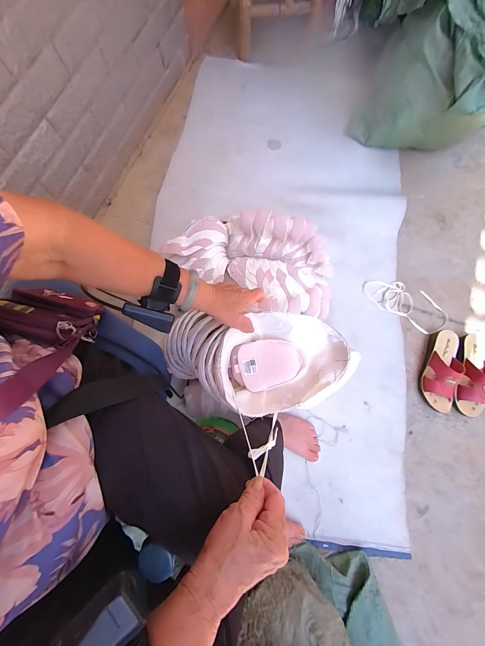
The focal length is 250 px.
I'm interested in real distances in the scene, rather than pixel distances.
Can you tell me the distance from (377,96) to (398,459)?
105.0 centimetres

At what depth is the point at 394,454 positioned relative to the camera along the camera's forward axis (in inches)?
25.85

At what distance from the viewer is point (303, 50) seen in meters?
0.975

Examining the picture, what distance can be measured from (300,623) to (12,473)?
641 mm

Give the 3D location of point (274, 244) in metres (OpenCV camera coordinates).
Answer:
(0.084, -0.206, 0.651)

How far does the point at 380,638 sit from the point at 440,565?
219mm

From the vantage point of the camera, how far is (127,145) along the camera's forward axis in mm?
784

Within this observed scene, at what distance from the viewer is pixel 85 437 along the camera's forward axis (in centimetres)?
26.0

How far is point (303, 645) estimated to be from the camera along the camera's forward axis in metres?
0.469

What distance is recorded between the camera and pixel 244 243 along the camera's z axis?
0.646 meters

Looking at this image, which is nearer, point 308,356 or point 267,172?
point 308,356

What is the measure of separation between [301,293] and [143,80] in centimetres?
81.7

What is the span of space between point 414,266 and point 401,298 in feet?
0.425

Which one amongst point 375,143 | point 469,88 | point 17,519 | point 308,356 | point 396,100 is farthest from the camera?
point 375,143

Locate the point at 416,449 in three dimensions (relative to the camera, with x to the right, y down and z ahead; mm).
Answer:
(470, 343, 671)

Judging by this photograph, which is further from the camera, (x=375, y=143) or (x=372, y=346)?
(x=375, y=143)

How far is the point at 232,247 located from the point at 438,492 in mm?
841

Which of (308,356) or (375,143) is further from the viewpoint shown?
(375,143)

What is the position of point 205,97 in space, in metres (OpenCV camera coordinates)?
(-0.134, -0.814, 0.895)

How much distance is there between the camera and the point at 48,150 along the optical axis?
57.9 centimetres

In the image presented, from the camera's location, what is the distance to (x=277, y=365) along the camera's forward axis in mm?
404

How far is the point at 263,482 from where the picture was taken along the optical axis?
0.273m

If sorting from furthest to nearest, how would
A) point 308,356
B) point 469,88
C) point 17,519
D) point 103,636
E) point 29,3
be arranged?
point 469,88, point 29,3, point 308,356, point 17,519, point 103,636
